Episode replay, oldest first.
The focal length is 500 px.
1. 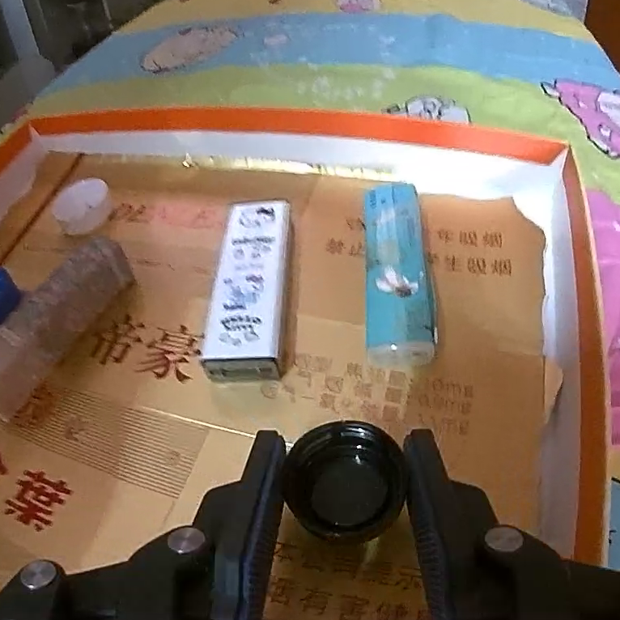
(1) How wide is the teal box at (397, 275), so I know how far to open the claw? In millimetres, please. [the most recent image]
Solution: Around 23 millimeters, I'd say.
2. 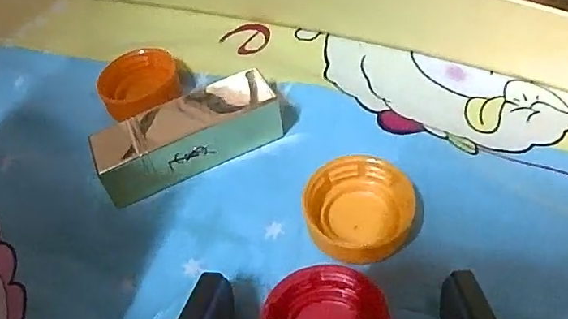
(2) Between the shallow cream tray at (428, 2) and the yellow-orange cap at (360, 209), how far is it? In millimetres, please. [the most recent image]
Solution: About 81 millimeters, straight-line.
